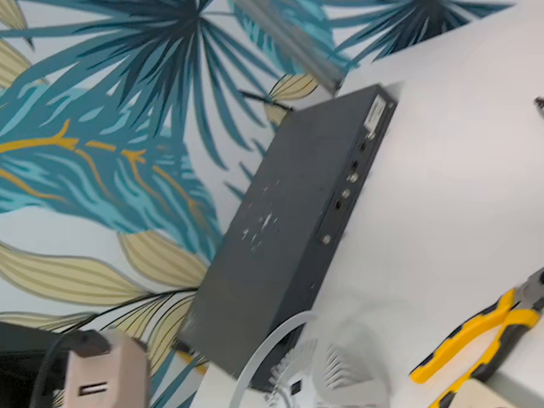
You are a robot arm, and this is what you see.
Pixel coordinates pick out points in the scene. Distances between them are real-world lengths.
The spot at pixel (x=193, y=214) and the spot at pixel (x=448, y=167): distance?
Answer: About 47.4 centimeters.
The spot at pixel (x=92, y=103) and the spot at pixel (x=295, y=91): distance?
Answer: About 36.0 centimeters.
The spot at pixel (x=362, y=96) and the spot at pixel (x=76, y=197): distance?
Answer: About 45.2 centimeters.
